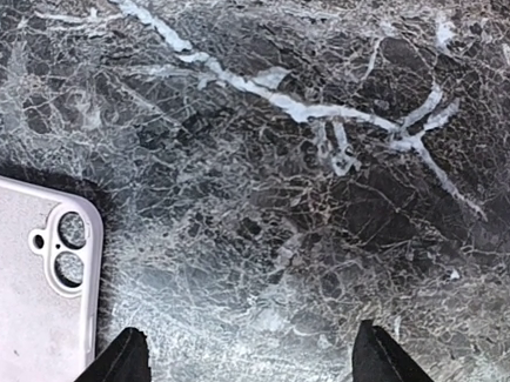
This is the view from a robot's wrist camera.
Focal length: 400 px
With respect to the gripper tips, the lateral displacement of the pink case near (25, 324) is 4 in left.
